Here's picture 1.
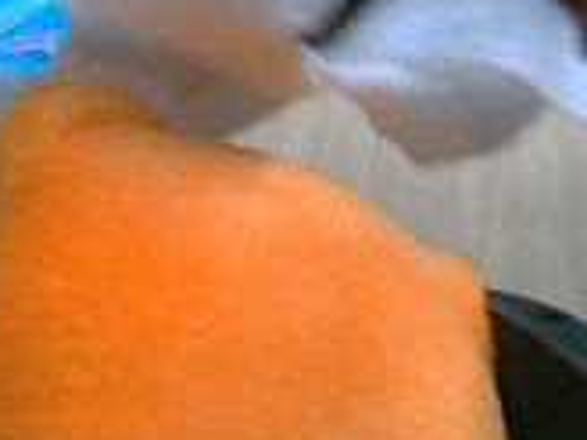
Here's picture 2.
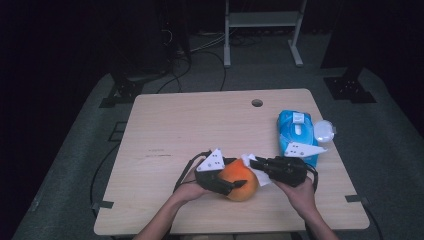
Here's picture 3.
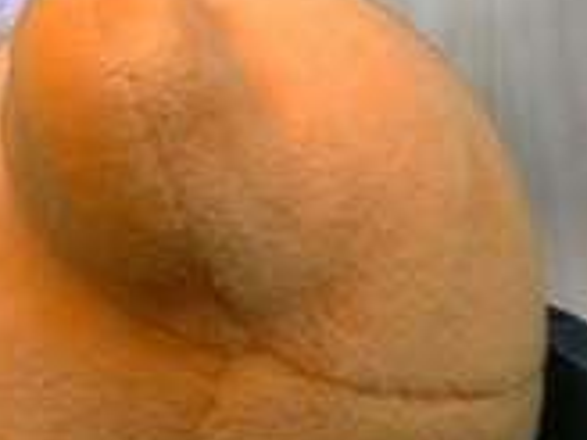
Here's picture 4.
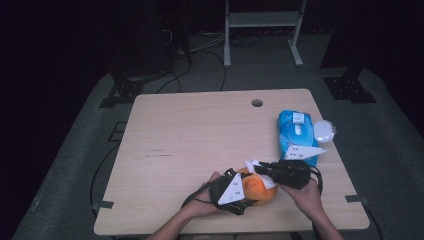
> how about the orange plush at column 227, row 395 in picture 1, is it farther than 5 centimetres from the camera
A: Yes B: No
A
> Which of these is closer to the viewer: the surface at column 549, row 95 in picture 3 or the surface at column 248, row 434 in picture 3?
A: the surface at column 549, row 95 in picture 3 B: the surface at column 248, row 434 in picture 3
B
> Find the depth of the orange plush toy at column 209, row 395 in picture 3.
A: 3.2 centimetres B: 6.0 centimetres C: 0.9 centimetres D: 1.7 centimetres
B
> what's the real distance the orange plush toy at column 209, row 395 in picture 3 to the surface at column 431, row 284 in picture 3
2.0 centimetres.
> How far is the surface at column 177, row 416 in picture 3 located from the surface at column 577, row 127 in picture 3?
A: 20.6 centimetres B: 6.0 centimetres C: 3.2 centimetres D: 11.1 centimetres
A
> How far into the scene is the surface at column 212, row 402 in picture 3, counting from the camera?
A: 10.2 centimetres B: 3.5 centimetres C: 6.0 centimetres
C
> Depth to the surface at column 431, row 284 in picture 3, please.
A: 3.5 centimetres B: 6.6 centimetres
B
